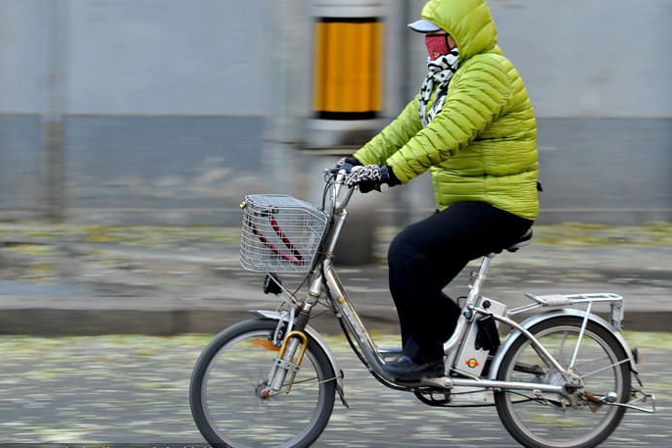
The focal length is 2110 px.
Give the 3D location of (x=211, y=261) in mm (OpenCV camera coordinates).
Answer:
(-958, 286, 16205)

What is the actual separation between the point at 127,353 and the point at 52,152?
7573mm

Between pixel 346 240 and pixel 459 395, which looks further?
pixel 346 240

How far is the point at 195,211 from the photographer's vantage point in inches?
767

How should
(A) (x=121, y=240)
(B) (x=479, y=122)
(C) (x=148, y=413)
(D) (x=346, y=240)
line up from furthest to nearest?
(A) (x=121, y=240) → (D) (x=346, y=240) → (C) (x=148, y=413) → (B) (x=479, y=122)

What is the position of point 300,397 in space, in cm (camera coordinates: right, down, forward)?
(-14, 70, 852)

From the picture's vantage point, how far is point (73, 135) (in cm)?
1931

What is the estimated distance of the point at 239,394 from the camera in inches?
335

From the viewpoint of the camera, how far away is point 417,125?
915cm

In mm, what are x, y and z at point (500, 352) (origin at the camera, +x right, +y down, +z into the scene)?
(674, 527, 8676)

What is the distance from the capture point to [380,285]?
14.4 metres

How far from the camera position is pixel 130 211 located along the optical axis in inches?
766

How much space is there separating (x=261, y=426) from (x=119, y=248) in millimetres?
8843

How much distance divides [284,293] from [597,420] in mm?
1519

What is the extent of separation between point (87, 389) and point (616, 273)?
20.3 ft

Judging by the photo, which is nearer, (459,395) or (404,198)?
(459,395)

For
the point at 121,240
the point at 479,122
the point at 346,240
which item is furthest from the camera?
the point at 121,240

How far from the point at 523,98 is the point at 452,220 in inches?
22.6

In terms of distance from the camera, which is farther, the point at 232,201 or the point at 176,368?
the point at 232,201

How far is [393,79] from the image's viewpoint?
62.4ft

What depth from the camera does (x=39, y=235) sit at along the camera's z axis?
59.6ft

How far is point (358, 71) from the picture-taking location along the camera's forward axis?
49.3 ft

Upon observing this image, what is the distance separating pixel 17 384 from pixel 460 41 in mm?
3519
